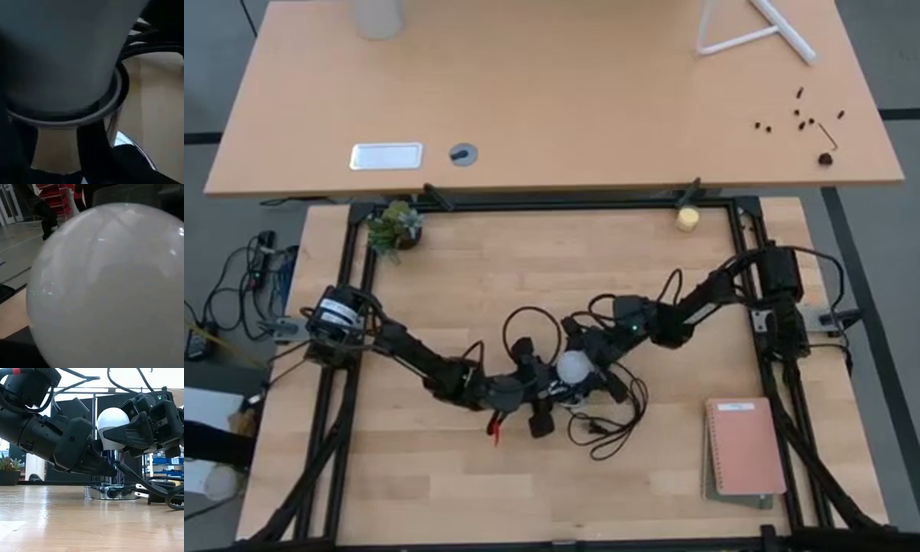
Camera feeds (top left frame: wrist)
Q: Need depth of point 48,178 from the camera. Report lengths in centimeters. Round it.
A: About 9 centimeters.
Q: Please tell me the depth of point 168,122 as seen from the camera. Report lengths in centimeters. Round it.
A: The camera is 18 centimeters from point 168,122.
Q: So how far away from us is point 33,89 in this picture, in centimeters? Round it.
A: That's 7 centimeters.
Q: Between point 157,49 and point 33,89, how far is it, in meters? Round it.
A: The distance is about 0.16 meters.
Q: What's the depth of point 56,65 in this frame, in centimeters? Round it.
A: Somewhere near 6 centimeters.
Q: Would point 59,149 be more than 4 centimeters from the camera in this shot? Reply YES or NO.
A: YES
